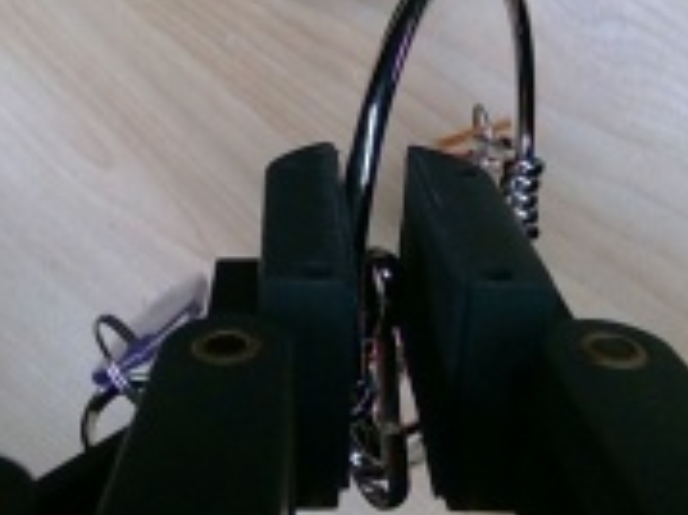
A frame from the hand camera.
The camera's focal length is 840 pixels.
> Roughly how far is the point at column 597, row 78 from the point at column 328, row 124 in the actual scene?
roughly 0.098 m
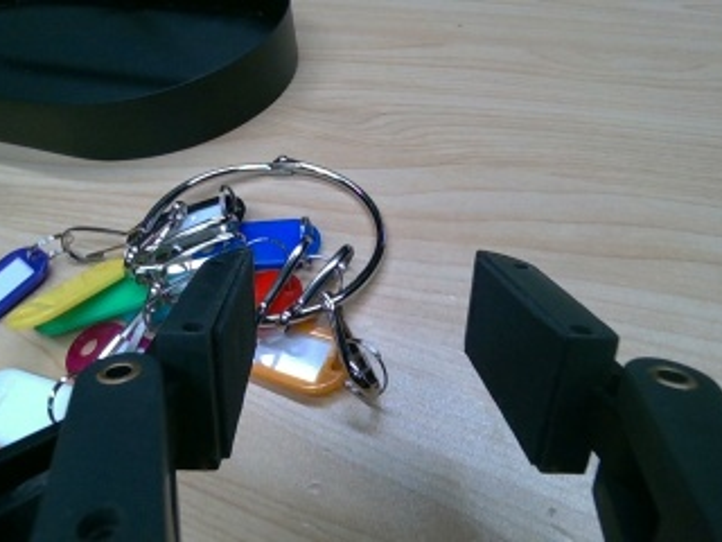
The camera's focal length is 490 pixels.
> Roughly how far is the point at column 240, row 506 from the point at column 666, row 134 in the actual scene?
roughly 0.212 m
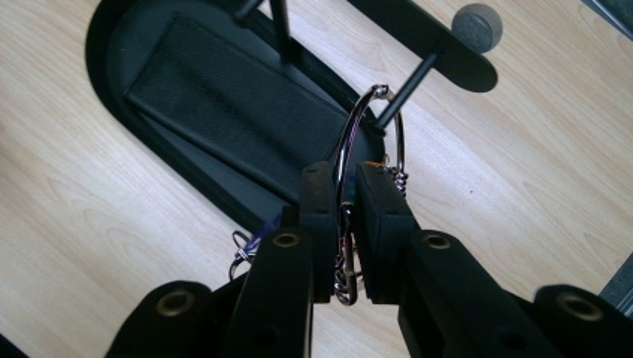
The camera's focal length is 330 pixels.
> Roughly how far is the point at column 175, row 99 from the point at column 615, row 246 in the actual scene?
roughly 0.444 m
